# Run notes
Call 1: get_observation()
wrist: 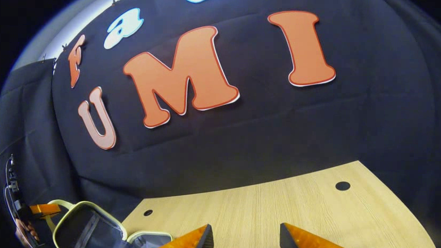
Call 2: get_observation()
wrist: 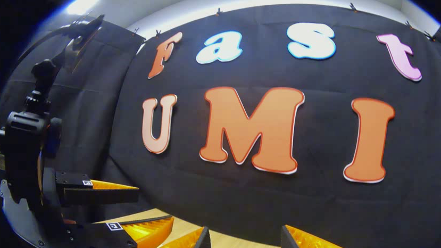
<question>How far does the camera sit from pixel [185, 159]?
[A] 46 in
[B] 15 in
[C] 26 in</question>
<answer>[C]</answer>
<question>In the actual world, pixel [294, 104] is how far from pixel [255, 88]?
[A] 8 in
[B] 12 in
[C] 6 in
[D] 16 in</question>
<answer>[C]</answer>
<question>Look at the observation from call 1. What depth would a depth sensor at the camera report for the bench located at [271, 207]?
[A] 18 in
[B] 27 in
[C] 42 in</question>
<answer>[A]</answer>
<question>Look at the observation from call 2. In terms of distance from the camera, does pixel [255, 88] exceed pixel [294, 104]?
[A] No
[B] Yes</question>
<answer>[B]</answer>
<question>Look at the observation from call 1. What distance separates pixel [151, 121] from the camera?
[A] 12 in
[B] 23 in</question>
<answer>[B]</answer>
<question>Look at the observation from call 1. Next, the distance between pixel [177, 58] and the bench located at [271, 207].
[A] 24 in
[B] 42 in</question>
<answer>[A]</answer>
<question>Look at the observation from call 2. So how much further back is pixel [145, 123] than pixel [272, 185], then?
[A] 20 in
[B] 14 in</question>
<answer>[B]</answer>
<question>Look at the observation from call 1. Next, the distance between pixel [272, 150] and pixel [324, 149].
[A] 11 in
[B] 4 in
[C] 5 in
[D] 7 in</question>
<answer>[D]</answer>
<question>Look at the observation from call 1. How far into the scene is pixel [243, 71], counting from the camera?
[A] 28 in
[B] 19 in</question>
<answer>[B]</answer>
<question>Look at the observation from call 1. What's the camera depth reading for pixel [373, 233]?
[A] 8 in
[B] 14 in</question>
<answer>[A]</answer>
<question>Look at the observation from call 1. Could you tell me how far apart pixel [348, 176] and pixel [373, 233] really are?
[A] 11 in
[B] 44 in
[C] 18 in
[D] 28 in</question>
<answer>[A]</answer>
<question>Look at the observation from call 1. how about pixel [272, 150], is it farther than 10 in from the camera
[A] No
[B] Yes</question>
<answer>[B]</answer>
